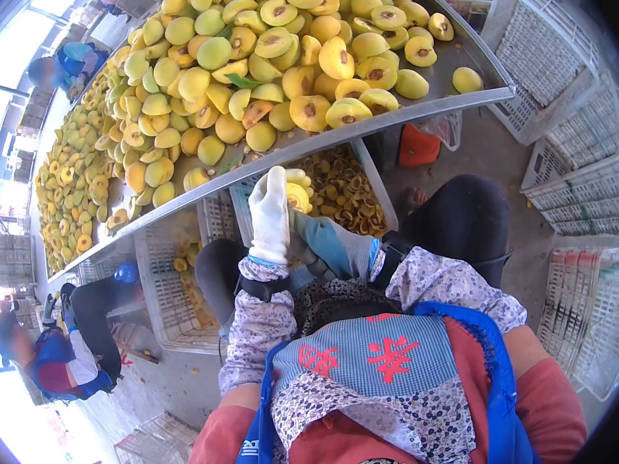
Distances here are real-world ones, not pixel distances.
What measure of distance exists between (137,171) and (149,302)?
1.531 ft

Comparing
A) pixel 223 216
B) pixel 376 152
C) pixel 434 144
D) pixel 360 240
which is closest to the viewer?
pixel 360 240

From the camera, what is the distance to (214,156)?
0.426 meters

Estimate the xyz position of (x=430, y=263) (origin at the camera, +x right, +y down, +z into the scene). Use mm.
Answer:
(153, 40, 273)

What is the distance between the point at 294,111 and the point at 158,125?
290 mm

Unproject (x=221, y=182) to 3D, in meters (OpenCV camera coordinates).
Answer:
(-0.142, -0.080, 0.362)

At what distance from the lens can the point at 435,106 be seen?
0.286m

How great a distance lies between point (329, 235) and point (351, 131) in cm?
15.2

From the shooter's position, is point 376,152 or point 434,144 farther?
point 376,152

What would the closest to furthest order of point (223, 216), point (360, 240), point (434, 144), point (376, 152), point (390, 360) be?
1. point (390, 360)
2. point (360, 240)
3. point (434, 144)
4. point (376, 152)
5. point (223, 216)

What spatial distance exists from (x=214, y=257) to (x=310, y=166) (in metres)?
0.416

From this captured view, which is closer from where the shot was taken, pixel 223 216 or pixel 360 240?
pixel 360 240

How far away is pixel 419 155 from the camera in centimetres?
56.7

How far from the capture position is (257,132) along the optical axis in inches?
15.30

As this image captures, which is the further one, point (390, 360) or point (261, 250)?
point (261, 250)

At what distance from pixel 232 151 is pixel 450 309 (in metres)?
0.443

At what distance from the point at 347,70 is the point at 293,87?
95 mm

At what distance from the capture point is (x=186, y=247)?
81.4cm

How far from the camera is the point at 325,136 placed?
1.069 feet

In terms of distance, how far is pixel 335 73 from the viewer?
0.307m

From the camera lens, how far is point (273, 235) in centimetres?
32.4

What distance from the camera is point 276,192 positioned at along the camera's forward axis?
317 mm

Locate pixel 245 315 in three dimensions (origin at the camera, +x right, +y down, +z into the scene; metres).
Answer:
(-0.089, 0.119, 0.314)
